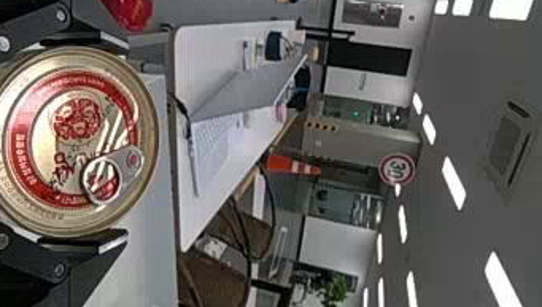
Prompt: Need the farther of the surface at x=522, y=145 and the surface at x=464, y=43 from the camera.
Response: The surface at x=464, y=43

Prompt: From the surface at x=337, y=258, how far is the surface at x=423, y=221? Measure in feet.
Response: 13.3 ft

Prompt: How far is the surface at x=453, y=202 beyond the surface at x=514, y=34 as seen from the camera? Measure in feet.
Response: 3.1 ft

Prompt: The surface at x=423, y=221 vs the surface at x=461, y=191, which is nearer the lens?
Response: The surface at x=461, y=191

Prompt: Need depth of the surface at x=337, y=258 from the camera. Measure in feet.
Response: 30.7 ft

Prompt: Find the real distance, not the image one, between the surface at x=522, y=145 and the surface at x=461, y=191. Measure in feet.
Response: 4.5 ft

